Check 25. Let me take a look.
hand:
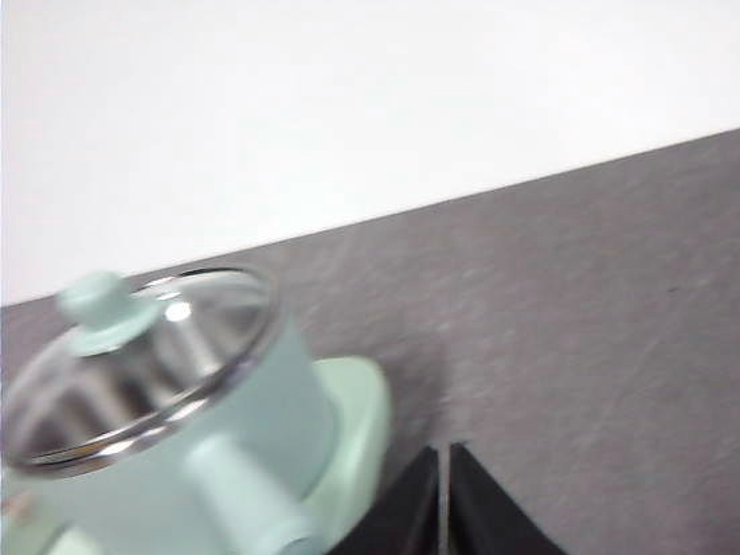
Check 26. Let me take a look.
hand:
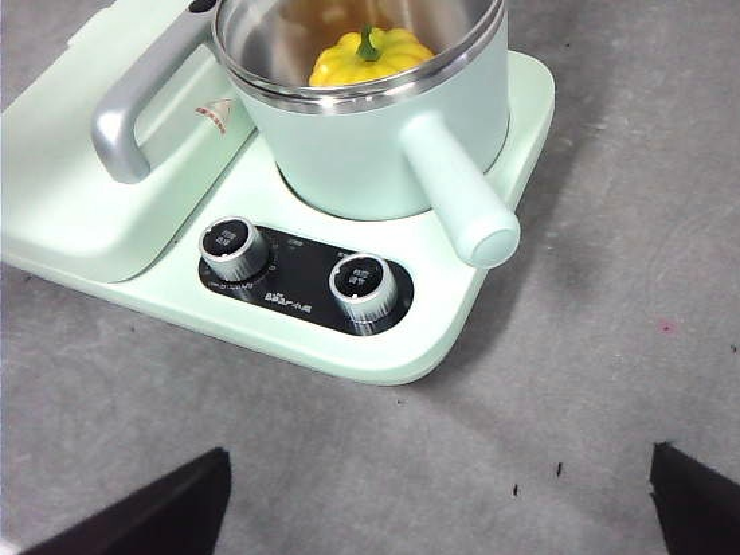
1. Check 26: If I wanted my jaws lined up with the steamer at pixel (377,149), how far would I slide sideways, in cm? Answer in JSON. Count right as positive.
{"right_cm": -3.3}
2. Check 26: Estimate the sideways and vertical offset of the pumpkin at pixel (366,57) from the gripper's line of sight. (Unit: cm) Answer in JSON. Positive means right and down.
{"right_cm": -4.4, "down_cm": -8.7}
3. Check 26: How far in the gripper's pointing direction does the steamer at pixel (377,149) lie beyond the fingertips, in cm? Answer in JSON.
{"estimate_cm": 21.7}
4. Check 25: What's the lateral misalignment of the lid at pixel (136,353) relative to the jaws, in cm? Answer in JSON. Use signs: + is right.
{"right_cm": -15.4}
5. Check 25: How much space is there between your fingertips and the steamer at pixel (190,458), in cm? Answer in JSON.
{"estimate_cm": 18.8}
